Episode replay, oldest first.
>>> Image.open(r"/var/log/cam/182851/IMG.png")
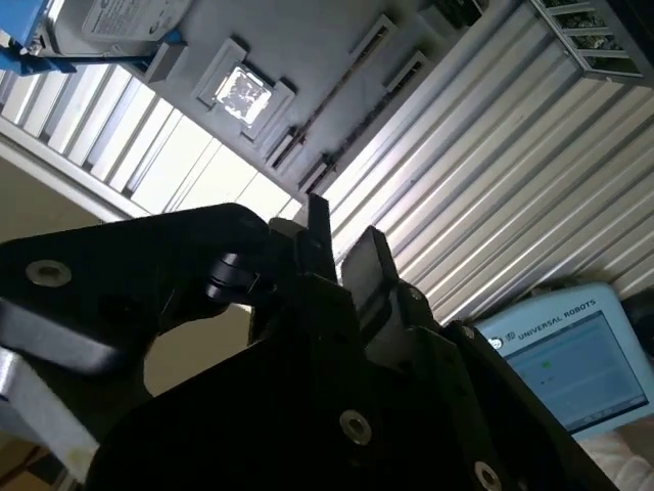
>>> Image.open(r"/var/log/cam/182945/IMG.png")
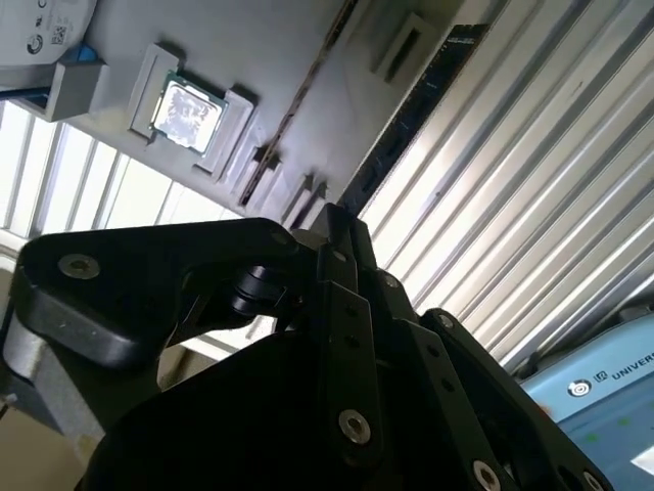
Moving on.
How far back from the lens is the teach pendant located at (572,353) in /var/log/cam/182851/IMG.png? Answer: Somewhere near 424 mm.
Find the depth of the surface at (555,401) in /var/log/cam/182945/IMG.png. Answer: Maybe 314 mm.
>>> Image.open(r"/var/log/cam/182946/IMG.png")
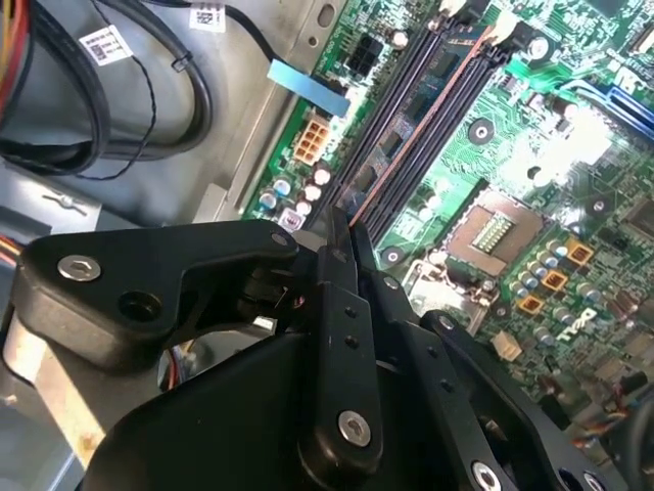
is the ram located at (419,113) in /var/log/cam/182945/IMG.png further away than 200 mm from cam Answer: no
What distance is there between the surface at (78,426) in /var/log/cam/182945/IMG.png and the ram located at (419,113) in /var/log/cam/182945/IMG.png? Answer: About 131 mm.
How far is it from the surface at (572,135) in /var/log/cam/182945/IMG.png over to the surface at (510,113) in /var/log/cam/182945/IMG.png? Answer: Roughly 44 mm.
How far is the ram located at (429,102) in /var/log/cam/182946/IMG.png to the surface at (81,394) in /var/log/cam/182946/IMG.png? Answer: It comes to 164 mm.
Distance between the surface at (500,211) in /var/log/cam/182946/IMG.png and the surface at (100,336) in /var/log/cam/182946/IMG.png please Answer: That's roughly 189 mm.
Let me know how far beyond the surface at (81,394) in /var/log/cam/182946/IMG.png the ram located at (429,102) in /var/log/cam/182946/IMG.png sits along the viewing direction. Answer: It's 114 mm deeper.
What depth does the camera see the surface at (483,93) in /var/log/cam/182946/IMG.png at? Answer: The depth is 178 mm.
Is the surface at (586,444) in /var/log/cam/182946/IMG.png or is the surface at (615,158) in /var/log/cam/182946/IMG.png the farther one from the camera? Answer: The surface at (586,444) in /var/log/cam/182946/IMG.png is further away.
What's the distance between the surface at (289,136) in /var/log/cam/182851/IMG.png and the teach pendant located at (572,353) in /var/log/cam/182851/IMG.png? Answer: It's about 368 mm.
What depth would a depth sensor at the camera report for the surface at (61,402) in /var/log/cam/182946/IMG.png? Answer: Roughly 64 mm.
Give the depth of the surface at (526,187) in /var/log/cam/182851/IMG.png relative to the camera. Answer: The camera is 373 mm from the surface at (526,187) in /var/log/cam/182851/IMG.png.
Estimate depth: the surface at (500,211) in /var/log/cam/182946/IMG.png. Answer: It's about 202 mm away.
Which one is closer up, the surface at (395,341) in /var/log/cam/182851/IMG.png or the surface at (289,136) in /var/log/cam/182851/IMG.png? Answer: The surface at (395,341) in /var/log/cam/182851/IMG.png is the nearer one.
